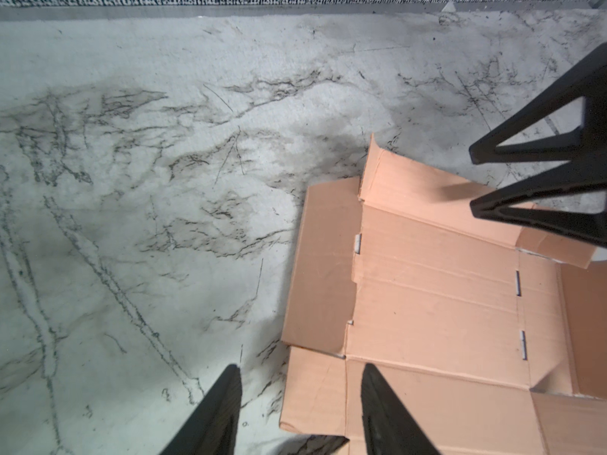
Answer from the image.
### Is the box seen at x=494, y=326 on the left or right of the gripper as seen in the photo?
Right

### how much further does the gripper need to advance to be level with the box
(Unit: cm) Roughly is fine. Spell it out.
Eight centimetres

